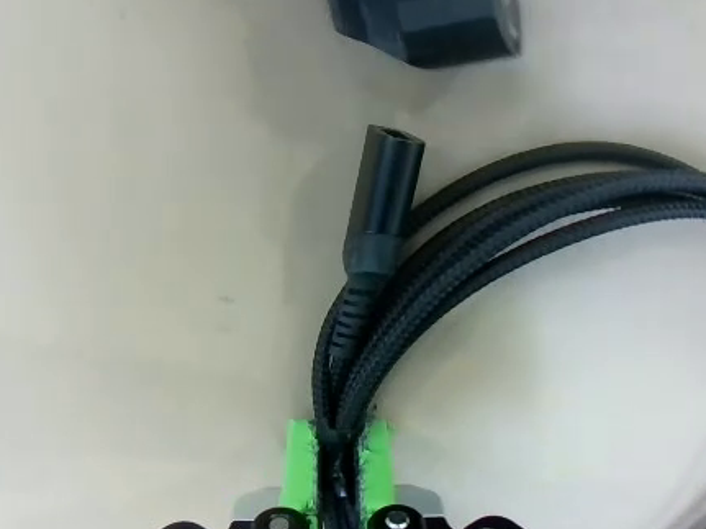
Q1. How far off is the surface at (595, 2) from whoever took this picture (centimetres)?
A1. Roughly 12.8 cm.

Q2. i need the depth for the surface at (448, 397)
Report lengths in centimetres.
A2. Roughly 15.6 cm.

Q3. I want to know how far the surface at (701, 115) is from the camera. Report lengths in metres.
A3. Roughly 0.134 m.

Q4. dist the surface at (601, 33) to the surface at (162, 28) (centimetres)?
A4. Roughly 10.7 cm.

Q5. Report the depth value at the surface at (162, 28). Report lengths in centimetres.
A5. Roughly 13.2 cm.

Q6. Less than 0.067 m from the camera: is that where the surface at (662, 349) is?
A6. No.

